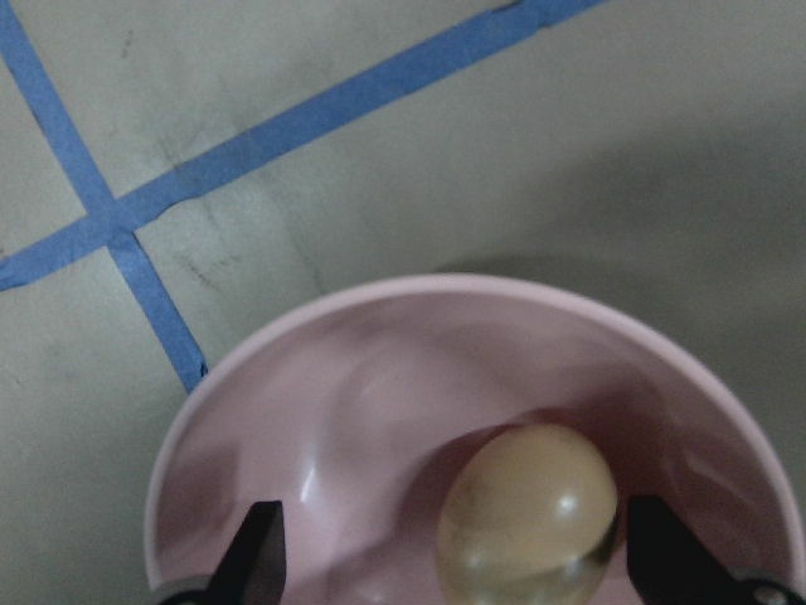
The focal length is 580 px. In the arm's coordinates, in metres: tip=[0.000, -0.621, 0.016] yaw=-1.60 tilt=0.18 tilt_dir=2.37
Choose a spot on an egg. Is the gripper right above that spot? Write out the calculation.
Egg: at (527, 516)
Where the gripper would land: (451, 513)
Error right in the image ≈ 0.019 m
Error up in the image ≈ 0.011 m
Image right, in the arm's axes = (cos(yaw), sin(yaw)) = (cos(-1.60), sin(-1.60)) = (-0.029, -1.000)
Image up, in the arm's axes = (-sin(yaw), cos(yaw)) = (1.000, -0.029)
Move = error right × image right + error up × image up = 0.019 × (-0.029, -1.000) + 0.011 × (1.000, -0.029) = (0.010, -0.019) m
Target = tip + move = (0.000, -0.621) + (0.010, -0.019) = (0.010, -0.640) m
Length of the move = √(0.010² + (-0.019)²) = 0.021 m
Lined up (within 0.02 m)? 0.021 ≥ 0.02, so no
